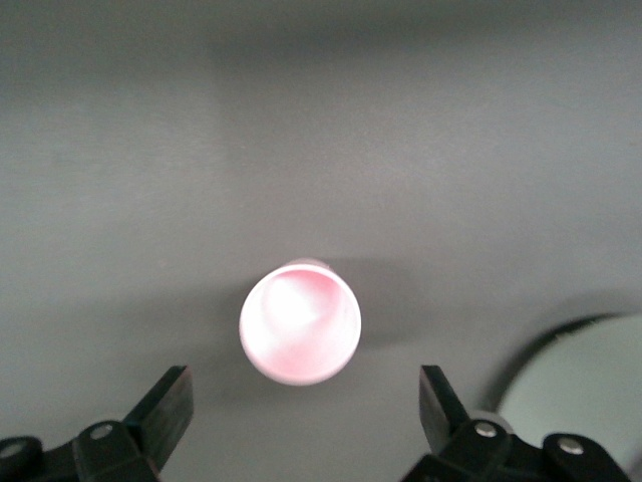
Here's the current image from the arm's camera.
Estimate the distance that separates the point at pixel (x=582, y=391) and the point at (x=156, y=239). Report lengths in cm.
Approx. 33.3 cm

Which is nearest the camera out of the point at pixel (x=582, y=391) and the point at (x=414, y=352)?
The point at pixel (x=582, y=391)

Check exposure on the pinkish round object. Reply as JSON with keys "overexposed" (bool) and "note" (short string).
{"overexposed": true, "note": "bright, washed-out highlights inside the pink object"}

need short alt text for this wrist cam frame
Pink cup on a grey surface

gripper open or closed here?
Open

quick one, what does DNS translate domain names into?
IP addresses

